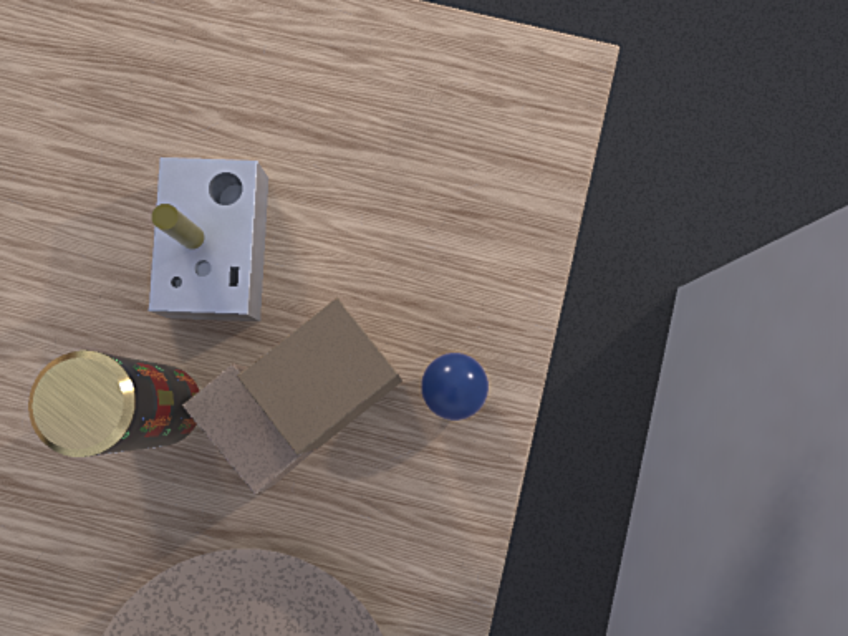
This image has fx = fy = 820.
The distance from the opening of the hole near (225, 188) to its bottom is 0.03 m.
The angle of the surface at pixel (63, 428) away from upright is 90°.
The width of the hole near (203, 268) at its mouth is 0.01 m.
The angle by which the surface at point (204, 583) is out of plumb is 63°.
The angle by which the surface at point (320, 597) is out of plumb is 63°.
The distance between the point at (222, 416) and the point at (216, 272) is 0.09 m.
